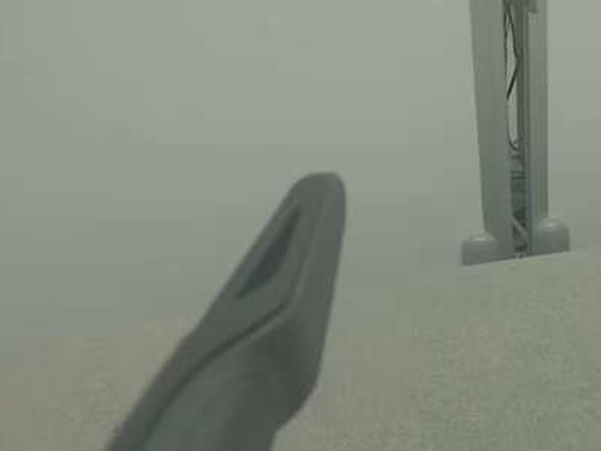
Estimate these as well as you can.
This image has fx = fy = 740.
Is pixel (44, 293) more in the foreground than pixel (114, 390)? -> no
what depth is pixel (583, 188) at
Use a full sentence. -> Pixel (583, 188) appears at a camera distance of 74.2 cm.
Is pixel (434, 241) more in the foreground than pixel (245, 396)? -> no
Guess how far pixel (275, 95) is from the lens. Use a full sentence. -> In camera coordinates, pixel (275, 95) has a depth of 71.2 cm.
